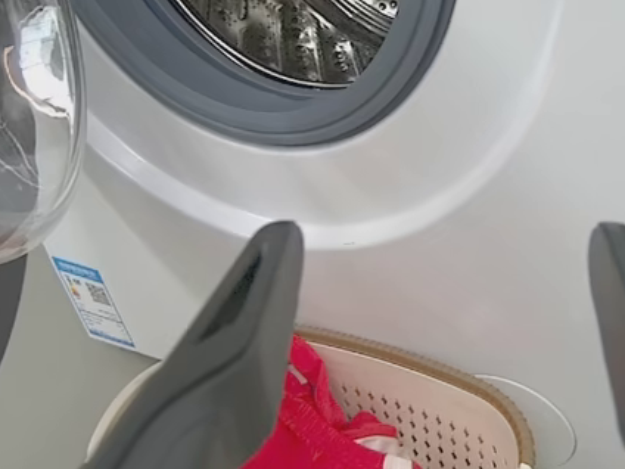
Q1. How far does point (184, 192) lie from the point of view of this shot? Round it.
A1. about 0.62 metres

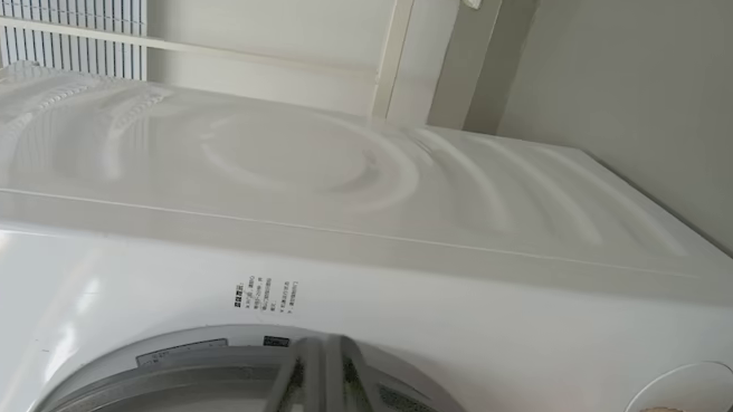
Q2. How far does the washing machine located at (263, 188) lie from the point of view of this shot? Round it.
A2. about 0.50 metres

